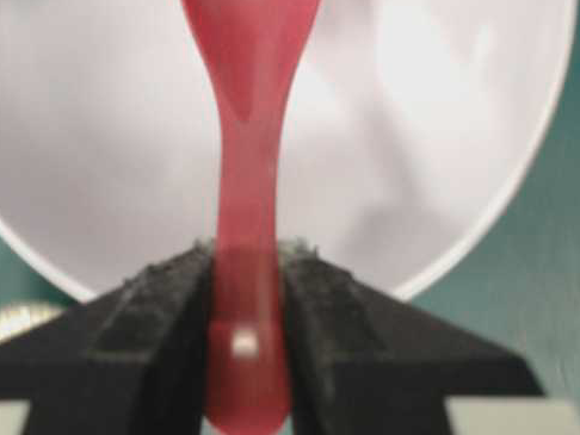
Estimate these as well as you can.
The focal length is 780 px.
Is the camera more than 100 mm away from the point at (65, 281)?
yes
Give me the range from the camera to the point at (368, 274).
about 190 mm
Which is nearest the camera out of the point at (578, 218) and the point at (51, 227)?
the point at (51, 227)
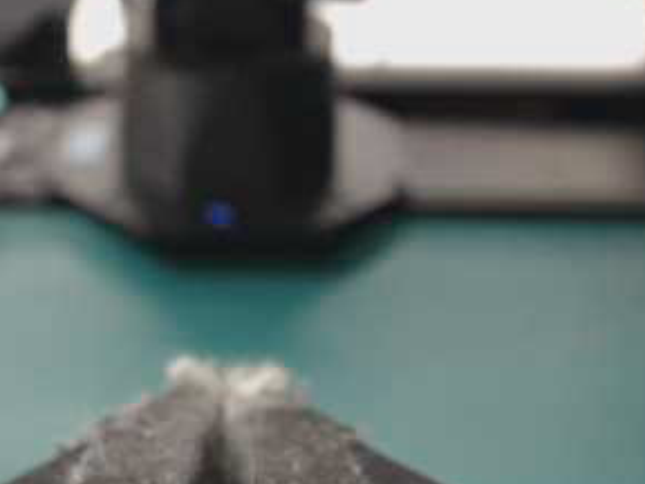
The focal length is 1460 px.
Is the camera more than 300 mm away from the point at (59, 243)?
yes
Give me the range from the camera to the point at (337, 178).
about 872 mm
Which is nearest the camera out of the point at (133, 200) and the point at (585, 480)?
the point at (585, 480)
